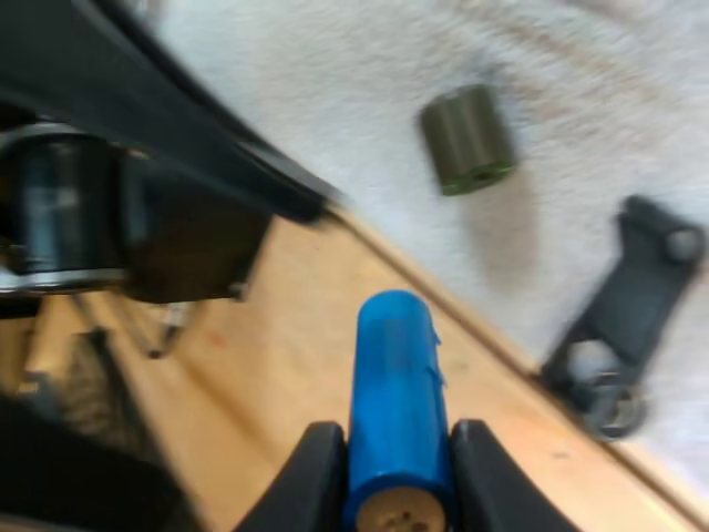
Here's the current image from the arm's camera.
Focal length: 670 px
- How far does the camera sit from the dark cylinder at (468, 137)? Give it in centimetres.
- The camera is 31.5 centimetres from the dark cylinder at (468, 137).
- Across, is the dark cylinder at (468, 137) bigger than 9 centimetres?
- No.
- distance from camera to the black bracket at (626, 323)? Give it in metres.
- The black bracket at (626, 323) sits about 0.287 metres away.
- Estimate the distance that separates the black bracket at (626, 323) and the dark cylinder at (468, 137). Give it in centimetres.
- approx 10.9 centimetres
